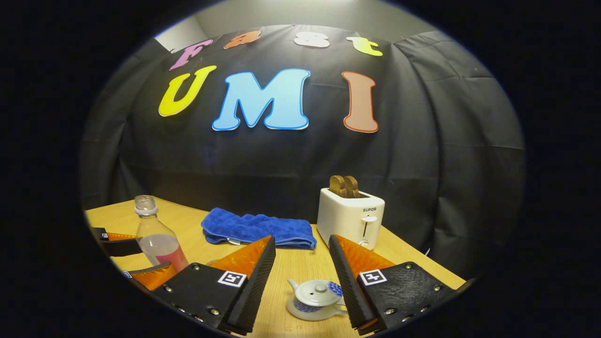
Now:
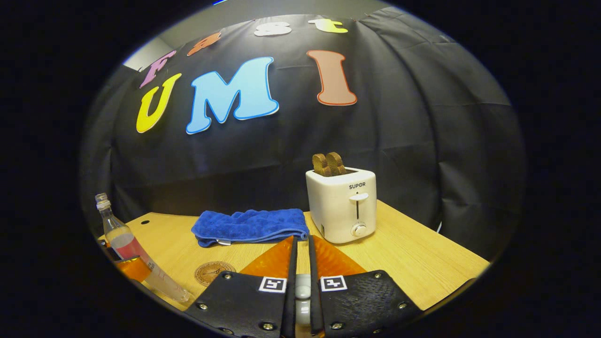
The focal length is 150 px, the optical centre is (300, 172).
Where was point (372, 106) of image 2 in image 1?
[390, 136]
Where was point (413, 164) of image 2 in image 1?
[416, 194]
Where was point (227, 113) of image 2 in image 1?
[257, 118]
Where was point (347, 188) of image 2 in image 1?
[361, 211]
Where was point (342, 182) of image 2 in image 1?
[358, 205]
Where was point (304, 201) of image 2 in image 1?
[313, 214]
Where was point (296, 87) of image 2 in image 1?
[327, 107]
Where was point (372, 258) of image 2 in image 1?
hidden
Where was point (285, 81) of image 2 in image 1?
[317, 98]
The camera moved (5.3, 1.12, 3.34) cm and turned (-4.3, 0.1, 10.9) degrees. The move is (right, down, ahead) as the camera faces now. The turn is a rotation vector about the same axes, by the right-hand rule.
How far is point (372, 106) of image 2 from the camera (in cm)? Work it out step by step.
Match in image 1: (390, 136)
Lens distortion: too large to triangulate
Depth ≈ 46.4 cm
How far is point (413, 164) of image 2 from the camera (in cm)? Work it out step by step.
Match in image 1: (416, 194)
Lens distortion: too large to triangulate
Depth ≈ 41.8 cm
